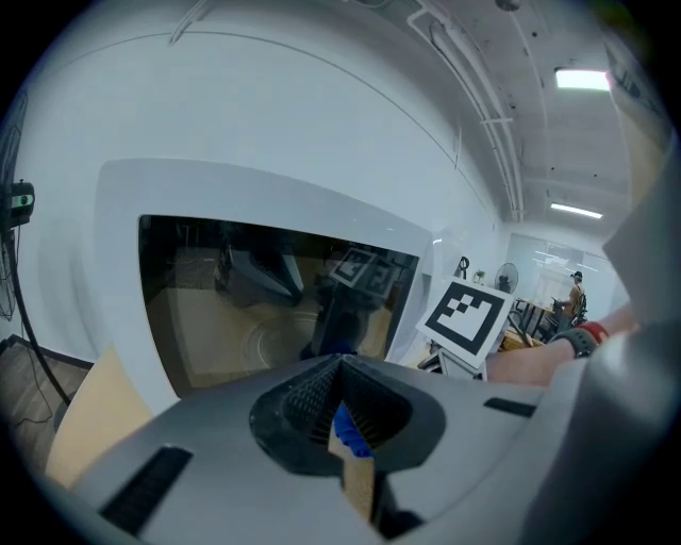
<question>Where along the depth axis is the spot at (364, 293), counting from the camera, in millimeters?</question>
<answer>~167 mm</answer>
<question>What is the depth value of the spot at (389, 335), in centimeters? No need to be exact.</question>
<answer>~22 cm</answer>
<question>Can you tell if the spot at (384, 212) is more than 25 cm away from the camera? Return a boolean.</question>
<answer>False</answer>
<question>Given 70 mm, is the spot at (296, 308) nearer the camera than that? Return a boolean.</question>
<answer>False</answer>
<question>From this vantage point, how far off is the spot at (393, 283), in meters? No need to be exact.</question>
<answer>~0.18 m</answer>
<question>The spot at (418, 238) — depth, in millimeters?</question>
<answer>~180 mm</answer>
